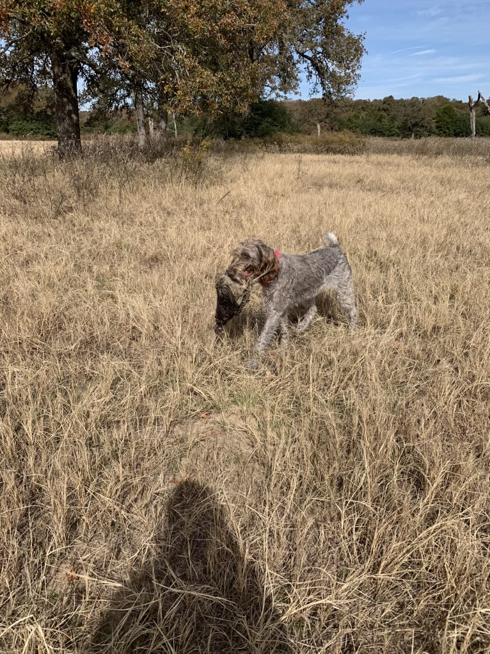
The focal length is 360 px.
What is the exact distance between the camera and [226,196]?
893 centimetres

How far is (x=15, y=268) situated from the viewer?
4801 mm

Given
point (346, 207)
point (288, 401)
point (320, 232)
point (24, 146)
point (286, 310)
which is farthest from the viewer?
point (24, 146)

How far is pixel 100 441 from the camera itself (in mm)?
2412

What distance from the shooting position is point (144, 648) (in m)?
1.44

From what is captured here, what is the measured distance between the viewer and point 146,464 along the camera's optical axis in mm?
2232

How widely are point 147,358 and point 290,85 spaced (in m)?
27.4

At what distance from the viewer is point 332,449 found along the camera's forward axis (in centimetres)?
229

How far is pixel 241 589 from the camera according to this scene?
1637 mm

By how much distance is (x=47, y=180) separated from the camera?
302 inches

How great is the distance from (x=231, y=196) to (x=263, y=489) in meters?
8.04

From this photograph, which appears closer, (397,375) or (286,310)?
(397,375)

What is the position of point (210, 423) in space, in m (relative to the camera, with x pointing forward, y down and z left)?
(2.73, 0.73, 0.26)

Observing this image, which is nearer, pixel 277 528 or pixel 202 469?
pixel 277 528

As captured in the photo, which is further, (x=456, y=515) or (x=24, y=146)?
(x=24, y=146)

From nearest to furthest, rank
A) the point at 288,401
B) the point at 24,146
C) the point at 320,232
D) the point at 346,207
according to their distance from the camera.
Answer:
the point at 288,401
the point at 320,232
the point at 346,207
the point at 24,146

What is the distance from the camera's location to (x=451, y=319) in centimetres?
387

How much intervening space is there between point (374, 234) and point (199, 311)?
4.18 m

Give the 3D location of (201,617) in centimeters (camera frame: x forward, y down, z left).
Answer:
(157, 126, 19)

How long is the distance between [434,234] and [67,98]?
11379mm

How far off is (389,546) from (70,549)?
1.57 metres

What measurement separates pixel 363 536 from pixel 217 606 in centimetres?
79

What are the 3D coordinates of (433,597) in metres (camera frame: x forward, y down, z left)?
(1.61, 1.20, -0.84)
